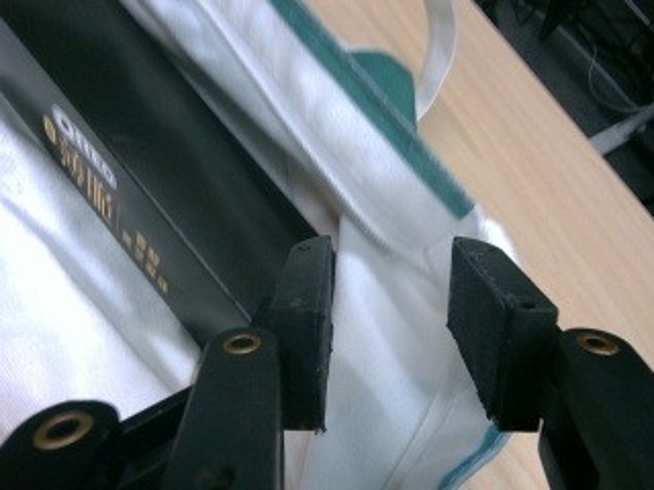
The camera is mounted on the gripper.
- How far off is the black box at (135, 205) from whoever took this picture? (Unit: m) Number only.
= 0.174
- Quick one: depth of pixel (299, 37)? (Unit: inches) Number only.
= 6.8
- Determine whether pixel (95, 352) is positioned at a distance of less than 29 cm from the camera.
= Yes.
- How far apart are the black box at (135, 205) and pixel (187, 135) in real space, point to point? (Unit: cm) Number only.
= 3.4
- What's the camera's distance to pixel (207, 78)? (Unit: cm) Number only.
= 19.2
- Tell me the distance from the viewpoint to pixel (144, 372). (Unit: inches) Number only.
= 7.3
